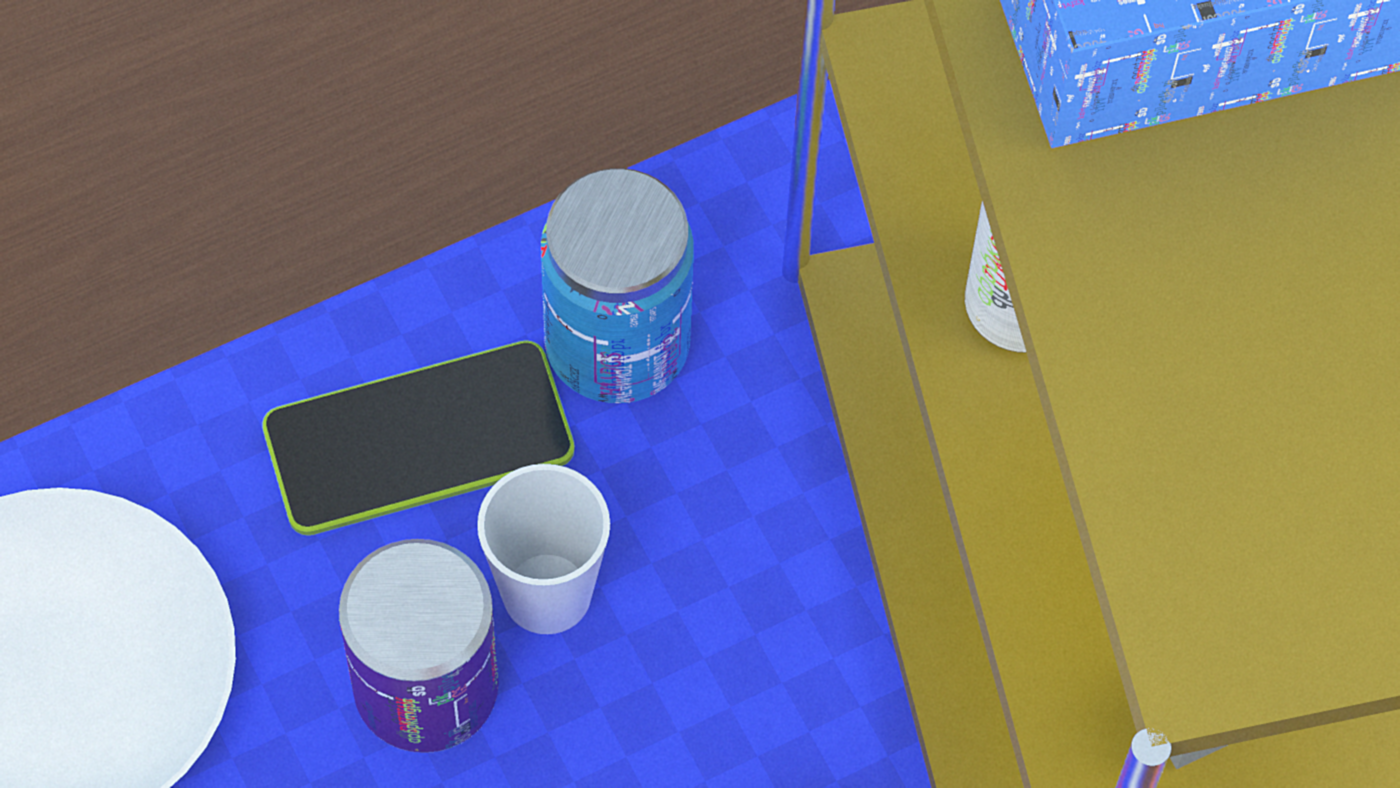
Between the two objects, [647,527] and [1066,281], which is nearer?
[1066,281]

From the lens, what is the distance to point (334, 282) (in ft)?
9.102

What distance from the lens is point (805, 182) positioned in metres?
1.871

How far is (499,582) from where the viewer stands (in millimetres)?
1829

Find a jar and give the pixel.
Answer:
[617, 285]

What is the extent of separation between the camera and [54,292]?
2.766 m

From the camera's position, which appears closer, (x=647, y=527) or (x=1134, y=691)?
(x=1134, y=691)

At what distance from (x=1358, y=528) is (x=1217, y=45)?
191 millimetres

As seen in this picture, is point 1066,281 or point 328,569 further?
point 328,569

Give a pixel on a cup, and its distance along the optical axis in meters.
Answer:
[544, 544], 1.887 meters

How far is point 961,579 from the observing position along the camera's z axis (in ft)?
6.174

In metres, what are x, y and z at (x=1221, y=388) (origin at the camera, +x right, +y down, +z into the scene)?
(0.198, -0.002, 1.385)

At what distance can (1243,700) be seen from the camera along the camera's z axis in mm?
1331

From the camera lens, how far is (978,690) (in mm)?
1856

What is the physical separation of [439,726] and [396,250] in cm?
101.3

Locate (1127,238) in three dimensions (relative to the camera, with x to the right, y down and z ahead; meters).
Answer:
(0.165, -0.060, 1.412)

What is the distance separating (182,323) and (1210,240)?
1.467 metres

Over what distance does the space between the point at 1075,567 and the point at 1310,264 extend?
255 mm

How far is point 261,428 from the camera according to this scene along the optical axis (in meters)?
1.929
